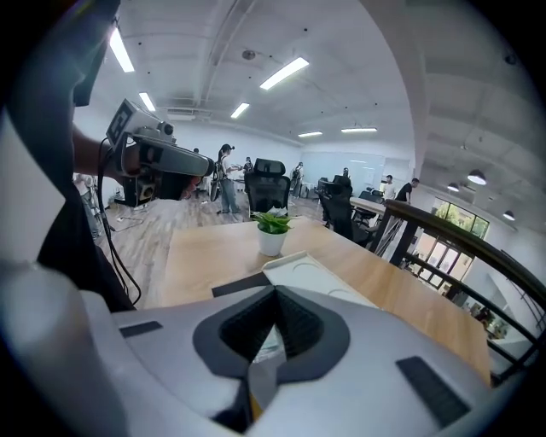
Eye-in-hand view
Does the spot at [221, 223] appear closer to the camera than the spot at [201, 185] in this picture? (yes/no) yes
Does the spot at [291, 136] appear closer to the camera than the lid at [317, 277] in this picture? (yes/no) no
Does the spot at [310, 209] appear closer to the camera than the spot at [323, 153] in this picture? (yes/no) yes
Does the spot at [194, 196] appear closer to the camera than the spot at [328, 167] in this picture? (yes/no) yes
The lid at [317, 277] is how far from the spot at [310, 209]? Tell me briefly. Looks like 4.16 m.
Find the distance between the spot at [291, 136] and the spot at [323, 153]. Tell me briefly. Around 1.67 m.
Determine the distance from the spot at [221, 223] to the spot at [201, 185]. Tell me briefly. approx 2.93 m
